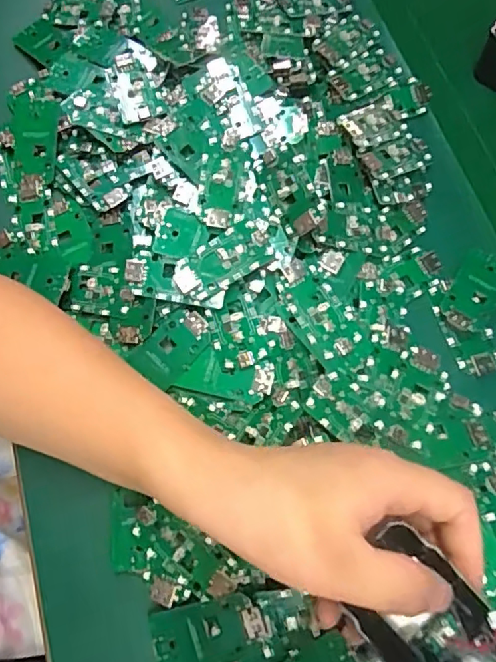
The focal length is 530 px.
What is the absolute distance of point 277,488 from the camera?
21.6 cm

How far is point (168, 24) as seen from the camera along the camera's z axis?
39.6 cm

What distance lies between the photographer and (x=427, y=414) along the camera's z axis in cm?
31.7

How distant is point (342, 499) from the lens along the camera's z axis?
0.21 metres

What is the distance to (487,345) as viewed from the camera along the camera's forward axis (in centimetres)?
35.8

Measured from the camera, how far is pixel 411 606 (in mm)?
221

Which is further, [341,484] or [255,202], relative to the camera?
[255,202]

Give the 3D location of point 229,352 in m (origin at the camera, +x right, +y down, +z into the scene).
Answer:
(-0.012, 0.013, 0.329)

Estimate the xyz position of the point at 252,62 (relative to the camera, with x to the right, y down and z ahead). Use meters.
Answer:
(0.004, -0.197, 0.371)

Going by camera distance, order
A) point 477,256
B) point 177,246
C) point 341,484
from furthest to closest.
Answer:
1. point 477,256
2. point 177,246
3. point 341,484

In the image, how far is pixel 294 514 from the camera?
21.0 cm

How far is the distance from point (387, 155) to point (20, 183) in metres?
0.26

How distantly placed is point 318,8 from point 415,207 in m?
0.19

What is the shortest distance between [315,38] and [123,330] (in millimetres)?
271

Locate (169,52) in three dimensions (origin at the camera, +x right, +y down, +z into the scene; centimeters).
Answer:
(-5.9, -21.1, 37.5)

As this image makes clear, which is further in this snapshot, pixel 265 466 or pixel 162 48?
pixel 162 48

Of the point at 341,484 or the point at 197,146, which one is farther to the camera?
the point at 197,146

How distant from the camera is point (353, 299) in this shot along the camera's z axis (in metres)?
0.35

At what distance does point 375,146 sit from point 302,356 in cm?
15.8

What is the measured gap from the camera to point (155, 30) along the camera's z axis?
1.285 ft

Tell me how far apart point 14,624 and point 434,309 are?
1.071 ft

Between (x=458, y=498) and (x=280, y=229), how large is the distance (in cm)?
18.3

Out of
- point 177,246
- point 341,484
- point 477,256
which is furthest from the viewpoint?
point 477,256
